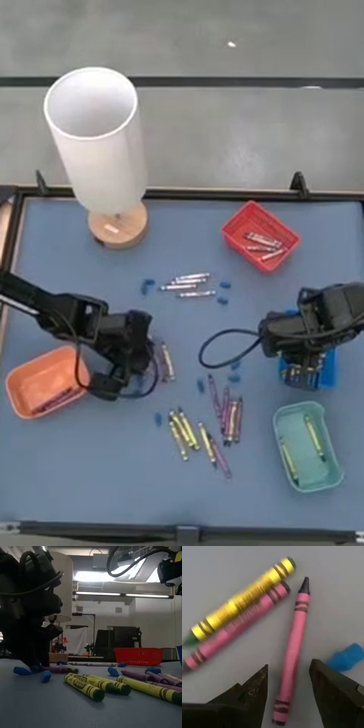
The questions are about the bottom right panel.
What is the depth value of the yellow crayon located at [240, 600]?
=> approx. 10.7 centimetres
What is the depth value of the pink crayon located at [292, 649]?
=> approx. 10.2 centimetres
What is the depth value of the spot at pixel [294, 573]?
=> approx. 11.3 centimetres
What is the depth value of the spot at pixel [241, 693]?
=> approx. 6.5 centimetres
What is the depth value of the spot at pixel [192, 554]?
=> approx. 11.9 centimetres
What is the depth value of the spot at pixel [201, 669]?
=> approx. 10.7 centimetres
